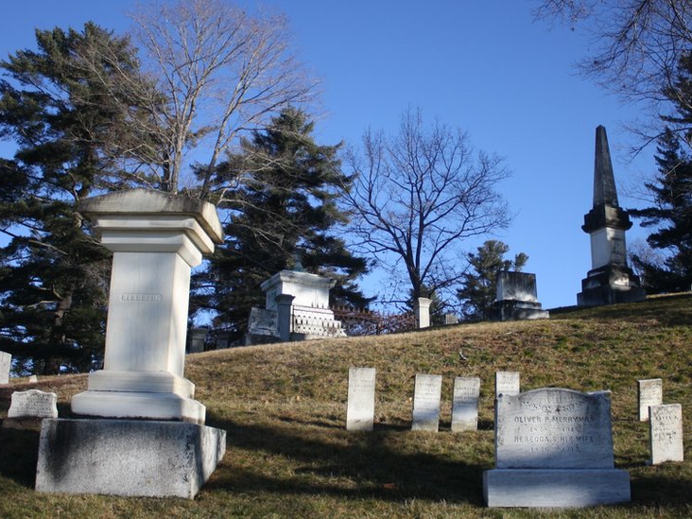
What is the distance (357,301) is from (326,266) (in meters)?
2.12

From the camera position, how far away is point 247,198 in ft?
107

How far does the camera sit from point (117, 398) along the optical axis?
6.25m

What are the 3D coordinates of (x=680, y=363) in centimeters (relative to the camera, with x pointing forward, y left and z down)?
(1262, -565, 176)

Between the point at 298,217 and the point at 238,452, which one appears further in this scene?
the point at 298,217

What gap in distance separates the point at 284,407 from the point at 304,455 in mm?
2787

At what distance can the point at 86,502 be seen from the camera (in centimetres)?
561

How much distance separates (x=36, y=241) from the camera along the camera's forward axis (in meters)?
25.9

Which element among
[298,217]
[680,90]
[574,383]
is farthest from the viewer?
[298,217]

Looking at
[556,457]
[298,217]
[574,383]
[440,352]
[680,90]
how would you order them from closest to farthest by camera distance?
[556,457]
[574,383]
[440,352]
[680,90]
[298,217]

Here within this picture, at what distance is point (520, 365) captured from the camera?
13.3 m

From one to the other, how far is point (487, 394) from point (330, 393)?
8.21 feet

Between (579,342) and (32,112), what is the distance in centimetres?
2138

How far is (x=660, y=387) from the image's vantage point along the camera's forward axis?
31.3 ft

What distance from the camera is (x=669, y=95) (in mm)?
22492

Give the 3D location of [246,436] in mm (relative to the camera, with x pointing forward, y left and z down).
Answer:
(7843, 1032, 1831)

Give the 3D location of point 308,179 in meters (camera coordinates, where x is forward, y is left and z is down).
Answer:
(34.30, 1.69, -3.65)

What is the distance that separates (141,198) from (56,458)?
2.27 metres

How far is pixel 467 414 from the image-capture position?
360 inches

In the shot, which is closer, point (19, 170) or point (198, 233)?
point (198, 233)

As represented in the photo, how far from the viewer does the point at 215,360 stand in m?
15.1

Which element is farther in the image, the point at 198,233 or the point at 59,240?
the point at 59,240

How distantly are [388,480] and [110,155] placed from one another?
2197 centimetres
